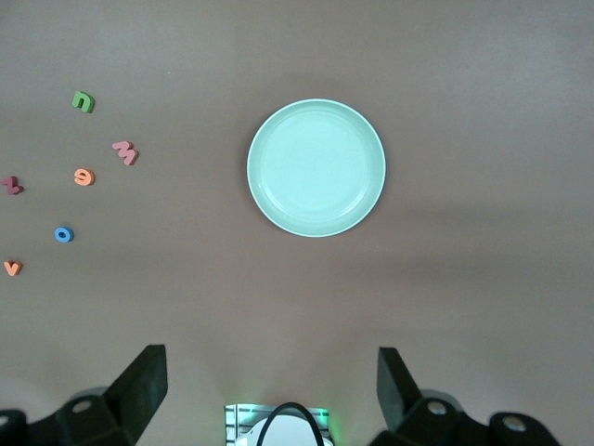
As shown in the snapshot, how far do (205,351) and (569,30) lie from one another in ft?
2.418

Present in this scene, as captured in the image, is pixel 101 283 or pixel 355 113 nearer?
pixel 355 113

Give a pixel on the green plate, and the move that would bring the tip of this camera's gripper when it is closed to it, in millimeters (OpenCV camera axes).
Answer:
[316, 167], offset (36, -144, 370)

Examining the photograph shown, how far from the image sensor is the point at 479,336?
0.616 m

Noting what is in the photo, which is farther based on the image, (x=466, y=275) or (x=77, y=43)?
(x=466, y=275)

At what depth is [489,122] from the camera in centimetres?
51.4

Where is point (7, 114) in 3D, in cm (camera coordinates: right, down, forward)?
(-43.1, -16.2, 52.7)

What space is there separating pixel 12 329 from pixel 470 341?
0.809 m

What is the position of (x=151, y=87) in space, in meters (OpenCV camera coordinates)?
(-0.211, -0.196, 0.511)

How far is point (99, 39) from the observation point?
1.620 feet

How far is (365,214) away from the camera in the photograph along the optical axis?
53.2cm

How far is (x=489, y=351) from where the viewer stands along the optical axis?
0.624m

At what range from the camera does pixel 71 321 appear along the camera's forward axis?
2.060 feet

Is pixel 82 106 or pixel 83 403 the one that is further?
pixel 82 106

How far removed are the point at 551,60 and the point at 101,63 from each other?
62.6cm

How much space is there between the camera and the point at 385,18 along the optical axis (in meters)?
0.479

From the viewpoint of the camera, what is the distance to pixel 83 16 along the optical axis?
1.594ft

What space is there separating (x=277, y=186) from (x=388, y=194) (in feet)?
0.558
